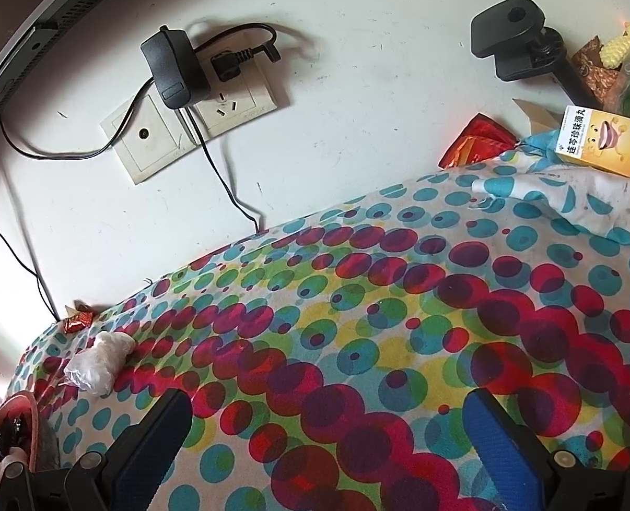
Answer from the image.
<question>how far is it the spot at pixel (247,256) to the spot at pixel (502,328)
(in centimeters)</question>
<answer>24.3</answer>
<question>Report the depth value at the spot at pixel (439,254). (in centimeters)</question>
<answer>21.0</answer>
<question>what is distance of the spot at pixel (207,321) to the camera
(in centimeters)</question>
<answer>25.8</answer>
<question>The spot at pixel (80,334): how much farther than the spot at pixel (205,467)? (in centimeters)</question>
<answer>22.1</answer>
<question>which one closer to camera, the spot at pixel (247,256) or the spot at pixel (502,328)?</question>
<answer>spot at pixel (502,328)</answer>
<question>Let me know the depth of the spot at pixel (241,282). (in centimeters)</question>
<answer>28.5</answer>
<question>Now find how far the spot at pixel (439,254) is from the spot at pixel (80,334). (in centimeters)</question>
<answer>46.5</answer>
